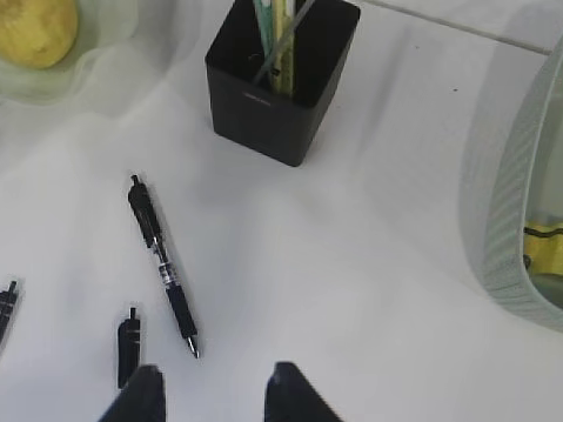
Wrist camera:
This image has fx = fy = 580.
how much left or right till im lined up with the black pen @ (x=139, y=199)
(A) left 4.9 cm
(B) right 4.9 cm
(A)

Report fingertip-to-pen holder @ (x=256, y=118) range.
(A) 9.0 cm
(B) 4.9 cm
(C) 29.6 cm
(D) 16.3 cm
(C)

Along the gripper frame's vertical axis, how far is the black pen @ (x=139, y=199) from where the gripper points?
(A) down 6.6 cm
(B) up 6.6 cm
(A)

